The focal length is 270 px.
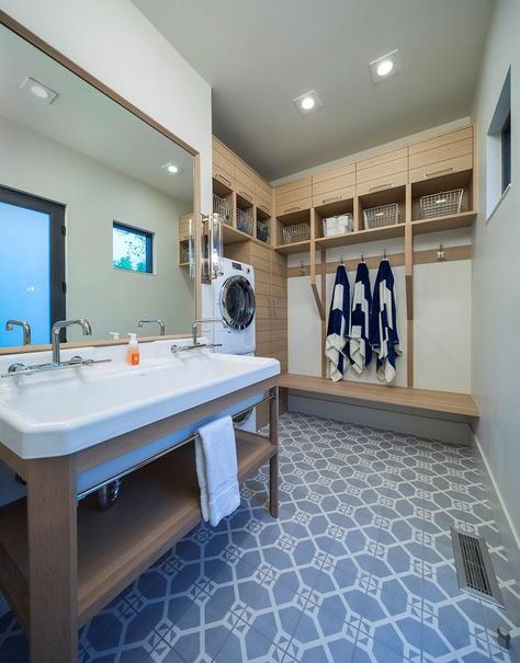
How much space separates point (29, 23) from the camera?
3.69ft

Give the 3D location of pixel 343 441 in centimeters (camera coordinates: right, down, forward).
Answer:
(78, 102, 253)

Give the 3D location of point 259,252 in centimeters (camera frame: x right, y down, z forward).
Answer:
(-1, -83, 286)

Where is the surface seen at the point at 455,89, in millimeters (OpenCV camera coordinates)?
(1542, -1909, 2139)

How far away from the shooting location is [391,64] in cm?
192

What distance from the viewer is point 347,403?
9.84 feet

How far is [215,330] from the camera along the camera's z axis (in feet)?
7.06

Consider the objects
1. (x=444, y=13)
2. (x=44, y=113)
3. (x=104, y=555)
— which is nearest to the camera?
(x=104, y=555)

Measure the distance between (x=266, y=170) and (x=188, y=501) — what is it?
3434 mm

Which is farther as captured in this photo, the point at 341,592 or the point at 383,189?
the point at 383,189

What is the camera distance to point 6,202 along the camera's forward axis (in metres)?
1.09

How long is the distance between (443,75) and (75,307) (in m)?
2.95

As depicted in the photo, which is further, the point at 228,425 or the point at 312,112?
the point at 312,112

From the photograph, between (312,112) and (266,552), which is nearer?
(266,552)

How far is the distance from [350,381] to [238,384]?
6.96ft

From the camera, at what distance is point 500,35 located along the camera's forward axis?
4.68 ft

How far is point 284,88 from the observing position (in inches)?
83.0

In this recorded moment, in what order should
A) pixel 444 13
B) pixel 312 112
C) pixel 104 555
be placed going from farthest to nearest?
pixel 312 112, pixel 444 13, pixel 104 555

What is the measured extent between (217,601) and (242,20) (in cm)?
302

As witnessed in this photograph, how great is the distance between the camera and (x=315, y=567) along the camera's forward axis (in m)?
1.23

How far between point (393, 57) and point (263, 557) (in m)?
3.15

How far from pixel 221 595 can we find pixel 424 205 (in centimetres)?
315

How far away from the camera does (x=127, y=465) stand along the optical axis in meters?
0.82
